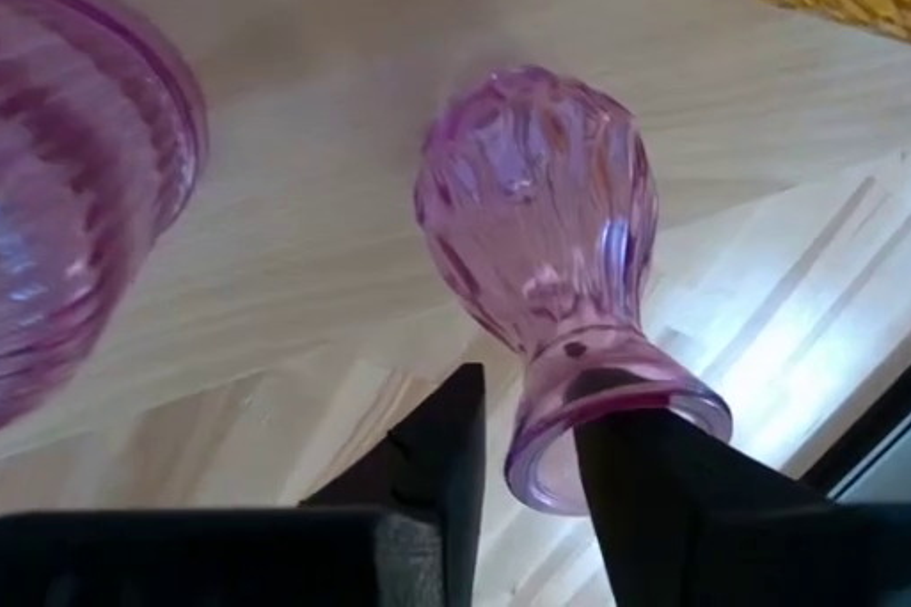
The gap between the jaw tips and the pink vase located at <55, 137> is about 9 cm.
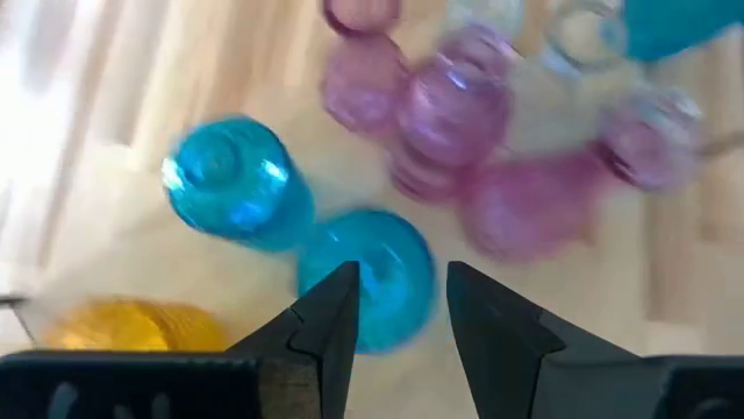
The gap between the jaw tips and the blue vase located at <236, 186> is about 10 cm.
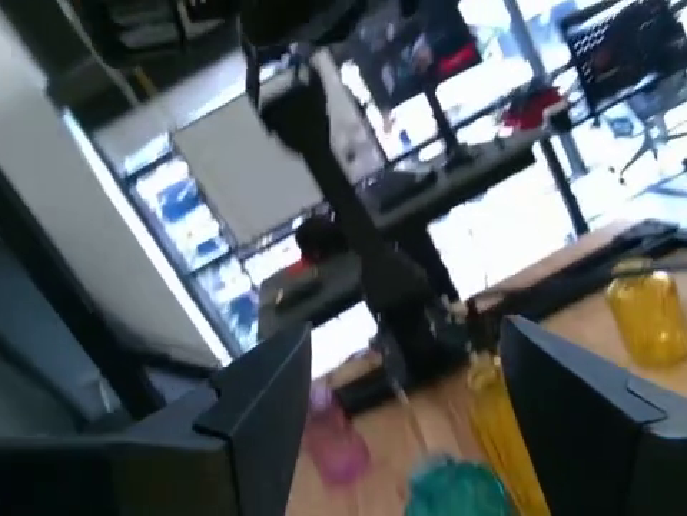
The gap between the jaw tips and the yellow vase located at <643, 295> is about 41 cm.
